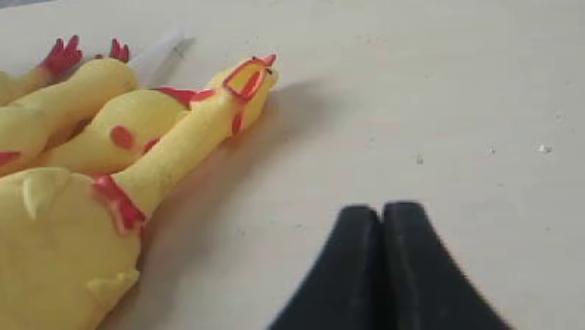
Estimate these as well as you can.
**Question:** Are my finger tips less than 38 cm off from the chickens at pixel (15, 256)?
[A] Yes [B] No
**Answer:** [A] Yes

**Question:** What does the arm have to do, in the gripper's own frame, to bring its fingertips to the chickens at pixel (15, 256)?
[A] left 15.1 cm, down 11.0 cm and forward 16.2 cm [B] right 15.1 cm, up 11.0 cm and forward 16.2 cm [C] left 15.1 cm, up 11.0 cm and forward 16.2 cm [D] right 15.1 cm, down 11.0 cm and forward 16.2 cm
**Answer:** [A] left 15.1 cm, down 11.0 cm and forward 16.2 cm

